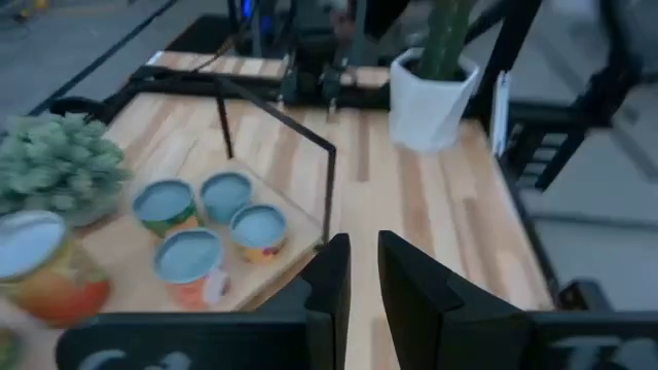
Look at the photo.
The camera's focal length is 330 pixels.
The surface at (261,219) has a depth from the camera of 397 millimeters.
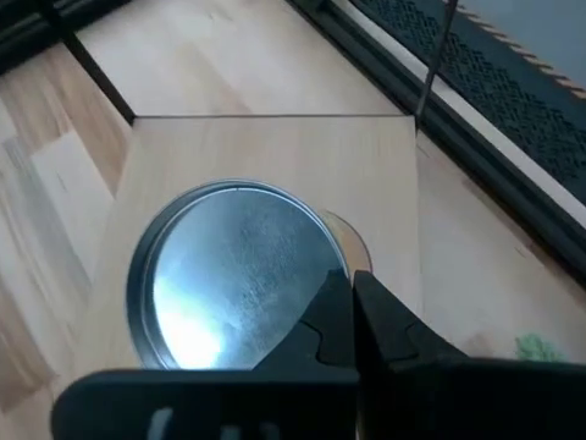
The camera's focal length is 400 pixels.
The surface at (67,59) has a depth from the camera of 387 millimeters.
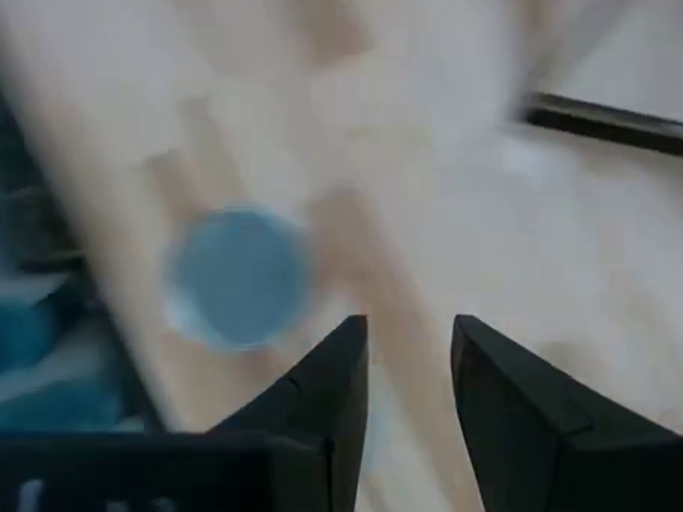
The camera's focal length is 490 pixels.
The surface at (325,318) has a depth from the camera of 324 millimeters.
